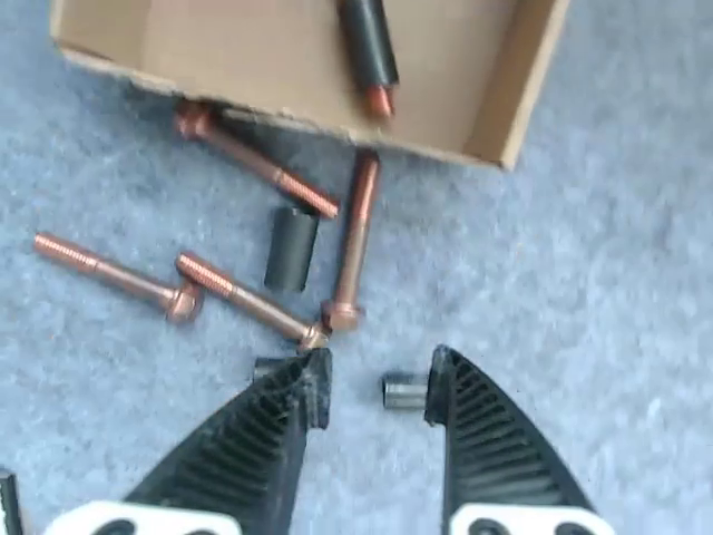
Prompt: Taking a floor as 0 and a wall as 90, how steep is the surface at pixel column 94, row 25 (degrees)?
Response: about 88°

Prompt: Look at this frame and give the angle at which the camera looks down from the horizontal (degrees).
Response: about 77°

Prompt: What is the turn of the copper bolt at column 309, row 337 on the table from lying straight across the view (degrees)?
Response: about 27°

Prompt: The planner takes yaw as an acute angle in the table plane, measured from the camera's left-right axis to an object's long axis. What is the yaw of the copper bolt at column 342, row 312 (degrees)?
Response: about 83°

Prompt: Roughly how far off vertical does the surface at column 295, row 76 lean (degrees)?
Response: about 88°

